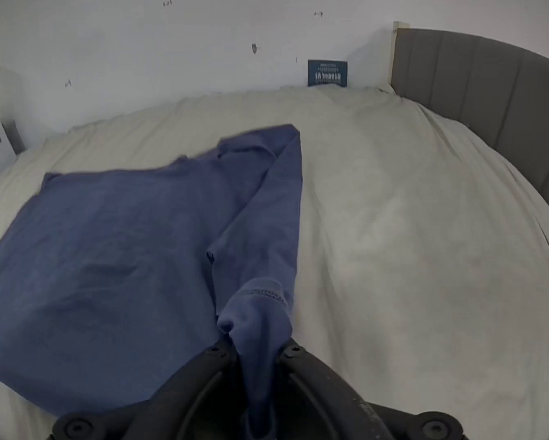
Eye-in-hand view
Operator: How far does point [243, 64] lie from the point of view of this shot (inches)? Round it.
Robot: Somewhere near 33 inches.
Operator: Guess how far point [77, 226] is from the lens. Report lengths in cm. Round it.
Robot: It's roughly 25 centimeters from the lens.
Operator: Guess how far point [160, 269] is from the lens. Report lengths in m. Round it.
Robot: I'd say 0.21 meters.
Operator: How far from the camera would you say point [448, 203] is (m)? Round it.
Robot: About 0.27 meters.
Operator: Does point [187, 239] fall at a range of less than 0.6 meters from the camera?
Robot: Yes
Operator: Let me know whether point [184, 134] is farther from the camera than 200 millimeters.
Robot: Yes
